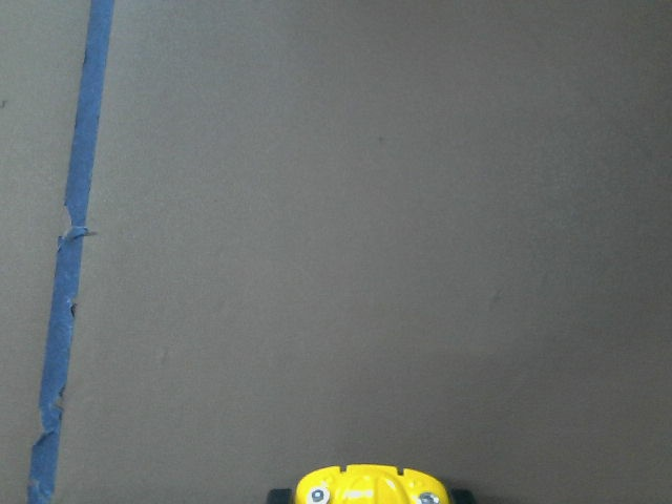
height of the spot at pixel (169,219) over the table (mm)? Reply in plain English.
It's 0 millimeters up.
